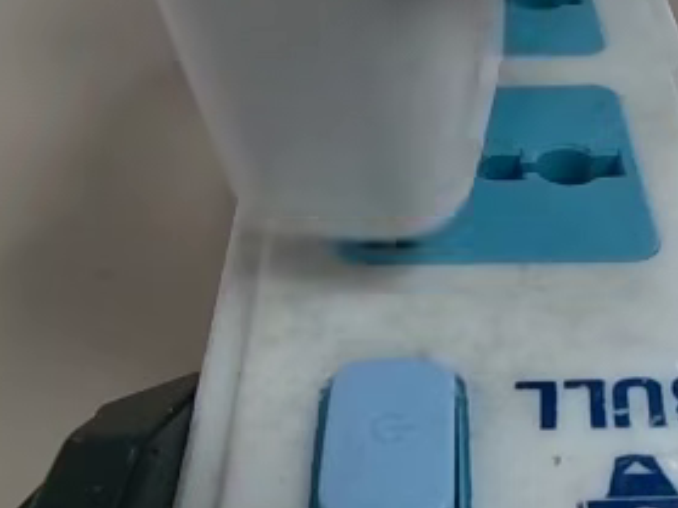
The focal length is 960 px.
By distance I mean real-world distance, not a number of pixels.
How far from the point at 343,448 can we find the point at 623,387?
27 millimetres

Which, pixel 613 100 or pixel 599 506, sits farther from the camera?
pixel 613 100

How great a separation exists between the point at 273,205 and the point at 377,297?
1.5 centimetres

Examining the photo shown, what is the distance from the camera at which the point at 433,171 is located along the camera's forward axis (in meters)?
0.085

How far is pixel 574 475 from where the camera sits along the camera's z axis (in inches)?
3.09

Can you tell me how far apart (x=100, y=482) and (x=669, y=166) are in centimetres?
7.2

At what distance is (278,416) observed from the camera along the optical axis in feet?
0.280

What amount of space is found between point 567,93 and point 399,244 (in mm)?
36

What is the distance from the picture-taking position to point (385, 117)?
78 mm

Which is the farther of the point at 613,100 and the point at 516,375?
the point at 613,100

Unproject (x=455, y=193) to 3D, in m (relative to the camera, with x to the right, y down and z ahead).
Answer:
(0.011, -0.006, 0.092)

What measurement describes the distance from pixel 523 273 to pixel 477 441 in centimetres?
2.2

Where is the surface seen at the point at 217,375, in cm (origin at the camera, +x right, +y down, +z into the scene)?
(-1.1, 1.2, 9.1)

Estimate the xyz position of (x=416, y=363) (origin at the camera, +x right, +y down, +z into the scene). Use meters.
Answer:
(0.007, 0.010, 0.085)

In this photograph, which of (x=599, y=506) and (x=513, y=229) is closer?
(x=599, y=506)

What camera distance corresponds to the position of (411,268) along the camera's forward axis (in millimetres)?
98

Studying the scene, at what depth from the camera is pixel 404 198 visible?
0.086 meters

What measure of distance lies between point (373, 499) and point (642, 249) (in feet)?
0.140

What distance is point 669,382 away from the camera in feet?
0.280

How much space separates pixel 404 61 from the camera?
0.241ft

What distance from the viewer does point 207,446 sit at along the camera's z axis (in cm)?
8.4
